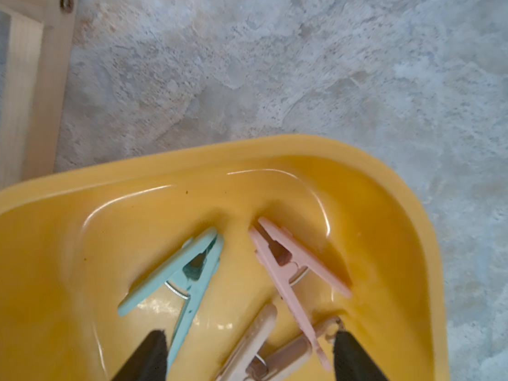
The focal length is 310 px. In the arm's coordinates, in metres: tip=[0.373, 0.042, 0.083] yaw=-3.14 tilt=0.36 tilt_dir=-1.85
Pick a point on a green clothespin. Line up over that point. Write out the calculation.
Green clothespin: pixel (186, 277)
Going straight down, the gripper lands at: (242, 257)
Offset right in the image ≈ -0.028 m
Offset up in the image ≈ -0.003 m
Image right, in the arm's axes = (cos(yaw), sin(yaw)) = (cos(-3.14), sin(-3.14)) = (-1.000, -0.002)
Image up, in the arm's axes = (-sin(yaw), cos(yaw)) = (0.002, -1.000)
Move = offset right * image right + offset up * image up = -0.028 * (-1.000, -0.002) + (-0.003) * (0.002, -1.000) = (0.028, 0.003) m
Target = tip + move = (0.373, 0.042) + (0.028, 0.003) = (0.401, 0.045) m
Length of the move = sqrt(0.028^2 + 0.003^2) = 0.028 m
Already lined up (within 0.02 m)? 0.028 >= 0.02, so no
